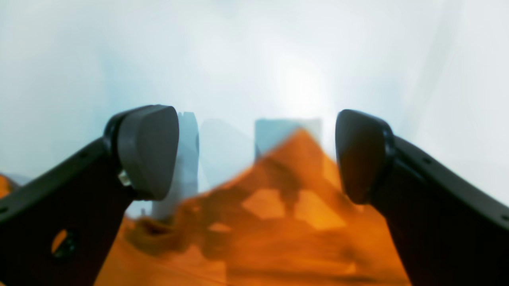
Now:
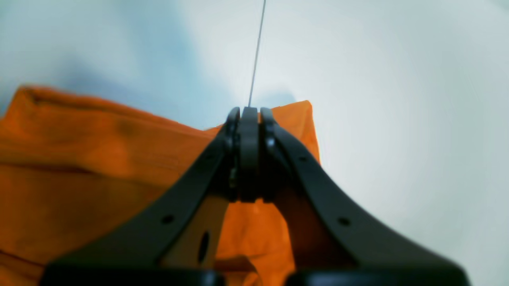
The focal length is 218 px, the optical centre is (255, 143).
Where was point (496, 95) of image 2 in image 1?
out of view
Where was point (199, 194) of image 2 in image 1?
on the gripper
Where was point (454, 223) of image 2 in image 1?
out of view
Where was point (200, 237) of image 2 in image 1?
on the gripper
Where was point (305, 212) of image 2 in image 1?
on the gripper
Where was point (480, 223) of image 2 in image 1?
out of view
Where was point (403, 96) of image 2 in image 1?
out of view
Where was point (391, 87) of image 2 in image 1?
out of view
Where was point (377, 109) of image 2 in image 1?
out of view
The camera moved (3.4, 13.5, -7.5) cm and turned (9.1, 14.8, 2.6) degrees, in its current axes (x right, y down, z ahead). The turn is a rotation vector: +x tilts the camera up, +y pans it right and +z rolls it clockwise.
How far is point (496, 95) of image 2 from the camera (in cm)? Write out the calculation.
Same point in image 1: out of view, so can't triangulate
Depth by eye: about 21.1 cm
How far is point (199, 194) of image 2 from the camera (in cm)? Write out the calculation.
Same point in image 1: it moves with the camera, so can't triangulate
Depth by eye: about 6.6 cm
